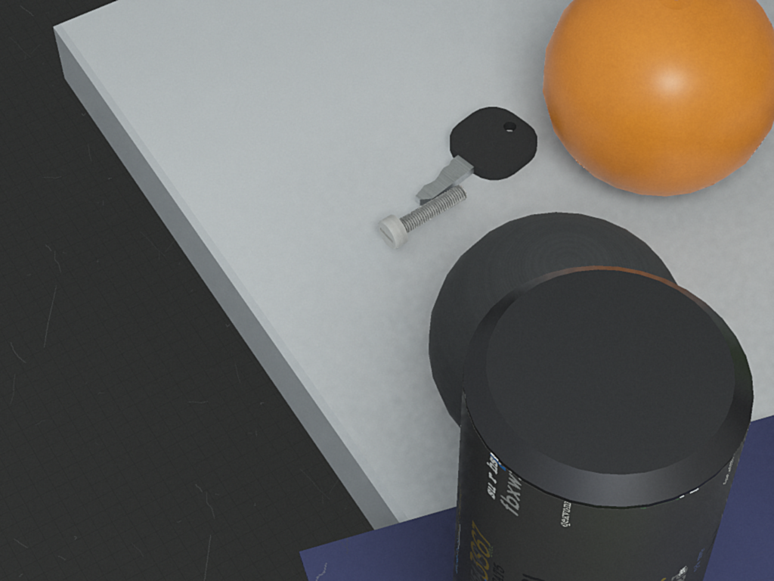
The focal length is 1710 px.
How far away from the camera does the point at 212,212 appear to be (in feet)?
1.670

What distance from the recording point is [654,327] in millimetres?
315

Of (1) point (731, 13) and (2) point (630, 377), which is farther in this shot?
(1) point (731, 13)

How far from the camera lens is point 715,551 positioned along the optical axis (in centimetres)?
43.7

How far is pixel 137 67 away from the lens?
1.788 feet

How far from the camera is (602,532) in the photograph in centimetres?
30.5

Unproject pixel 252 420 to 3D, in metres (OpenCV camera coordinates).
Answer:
(-0.096, 0.092, 1.211)

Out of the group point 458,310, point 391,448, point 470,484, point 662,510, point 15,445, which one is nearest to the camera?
point 662,510

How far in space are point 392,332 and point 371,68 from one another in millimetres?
104

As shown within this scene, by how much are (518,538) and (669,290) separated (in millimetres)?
54

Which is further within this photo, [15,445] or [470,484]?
[15,445]

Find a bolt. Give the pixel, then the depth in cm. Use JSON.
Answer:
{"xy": [404, 225], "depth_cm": 49.7}

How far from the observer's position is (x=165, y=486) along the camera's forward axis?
1179mm

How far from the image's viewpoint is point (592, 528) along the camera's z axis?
11.95 inches

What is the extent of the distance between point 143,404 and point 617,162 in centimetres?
78.6

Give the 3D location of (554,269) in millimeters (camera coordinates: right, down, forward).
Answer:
(40, -5, 408)

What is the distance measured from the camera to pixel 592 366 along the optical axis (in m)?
0.310

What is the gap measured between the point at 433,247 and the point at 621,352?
0.192 m
